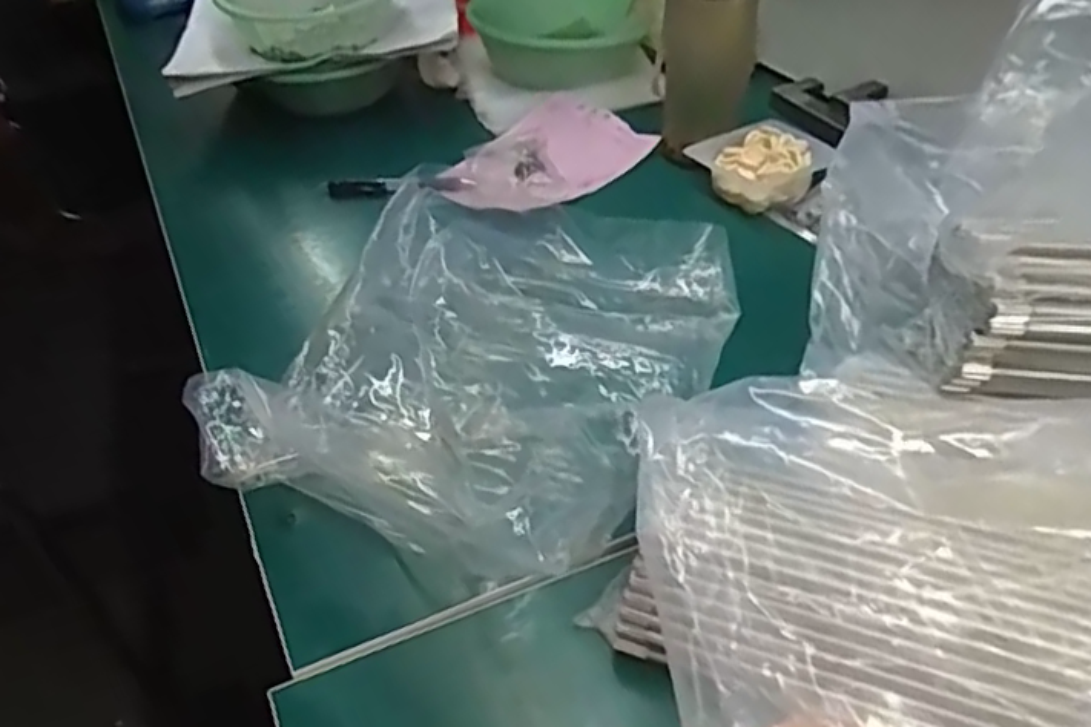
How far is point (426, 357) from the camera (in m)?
0.53
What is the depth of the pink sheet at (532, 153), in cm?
76.3
